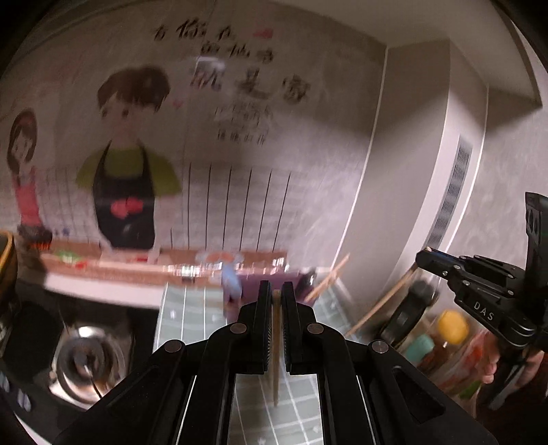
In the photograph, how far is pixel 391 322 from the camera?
0.381 m

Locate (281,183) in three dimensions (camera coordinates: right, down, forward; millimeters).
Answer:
(13, -100, 440)

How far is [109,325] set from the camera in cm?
32.1

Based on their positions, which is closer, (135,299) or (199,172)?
(199,172)

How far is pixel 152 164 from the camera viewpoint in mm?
350

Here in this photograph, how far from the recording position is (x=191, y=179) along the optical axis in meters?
0.388

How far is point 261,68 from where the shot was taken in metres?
0.310

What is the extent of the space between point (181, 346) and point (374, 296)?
0.447 m

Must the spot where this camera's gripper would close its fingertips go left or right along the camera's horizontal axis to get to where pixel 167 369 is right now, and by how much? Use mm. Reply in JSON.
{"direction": "left", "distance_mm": 36}

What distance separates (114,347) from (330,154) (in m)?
0.617

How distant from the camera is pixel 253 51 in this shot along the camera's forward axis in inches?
11.31

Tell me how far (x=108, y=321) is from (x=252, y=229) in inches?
16.21

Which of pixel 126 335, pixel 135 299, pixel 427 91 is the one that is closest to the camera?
pixel 427 91

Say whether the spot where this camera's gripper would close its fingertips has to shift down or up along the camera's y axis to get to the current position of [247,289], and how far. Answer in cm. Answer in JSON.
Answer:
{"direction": "down", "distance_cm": 8.8}

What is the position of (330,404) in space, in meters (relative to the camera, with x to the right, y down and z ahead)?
(0.016, 0.049, 0.043)

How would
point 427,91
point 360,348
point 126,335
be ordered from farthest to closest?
point 126,335 > point 427,91 > point 360,348

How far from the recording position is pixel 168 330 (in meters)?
0.369

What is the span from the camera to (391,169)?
0.380 m

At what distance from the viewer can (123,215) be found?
14.91 inches

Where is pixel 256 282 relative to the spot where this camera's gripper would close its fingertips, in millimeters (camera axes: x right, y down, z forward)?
(-40, 74, 304)

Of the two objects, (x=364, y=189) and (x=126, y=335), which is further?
(x=364, y=189)

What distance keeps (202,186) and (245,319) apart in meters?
0.364

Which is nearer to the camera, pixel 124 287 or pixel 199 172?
pixel 199 172

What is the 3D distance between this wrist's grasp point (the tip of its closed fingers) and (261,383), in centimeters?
31.4

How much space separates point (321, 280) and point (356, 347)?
538 millimetres

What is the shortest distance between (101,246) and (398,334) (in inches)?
28.74

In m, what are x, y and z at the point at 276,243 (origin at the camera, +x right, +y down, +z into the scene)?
(0.004, 0.029, 0.512)
